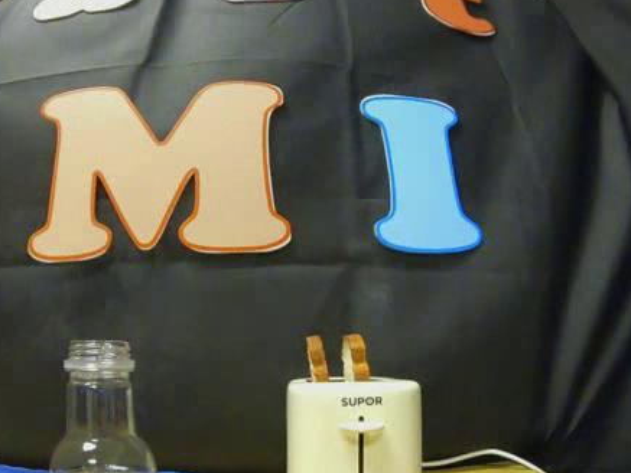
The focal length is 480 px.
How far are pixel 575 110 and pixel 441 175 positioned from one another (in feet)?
1.176

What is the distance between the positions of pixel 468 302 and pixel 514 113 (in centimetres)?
40.3

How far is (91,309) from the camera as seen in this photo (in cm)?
59.6

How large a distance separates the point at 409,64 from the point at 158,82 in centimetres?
42.0

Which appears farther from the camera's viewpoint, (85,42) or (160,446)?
(85,42)

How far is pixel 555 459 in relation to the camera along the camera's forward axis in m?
0.572

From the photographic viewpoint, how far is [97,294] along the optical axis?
1.977 feet

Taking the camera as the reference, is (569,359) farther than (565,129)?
No

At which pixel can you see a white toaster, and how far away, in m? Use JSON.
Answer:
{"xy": [354, 436], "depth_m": 0.354}

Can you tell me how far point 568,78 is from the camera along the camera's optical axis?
2.569 ft

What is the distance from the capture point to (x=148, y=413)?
1.850ft

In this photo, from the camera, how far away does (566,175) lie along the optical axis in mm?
709

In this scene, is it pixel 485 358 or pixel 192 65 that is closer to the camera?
pixel 485 358

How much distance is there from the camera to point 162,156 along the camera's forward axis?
26.23 inches

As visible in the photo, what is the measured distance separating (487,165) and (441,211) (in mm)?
132

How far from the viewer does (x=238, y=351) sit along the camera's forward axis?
1.960 feet

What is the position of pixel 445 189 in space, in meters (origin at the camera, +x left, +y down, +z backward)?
(-0.196, -0.089, -0.687)

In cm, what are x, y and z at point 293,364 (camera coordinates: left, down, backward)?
(2.8, 19.4, -59.9)
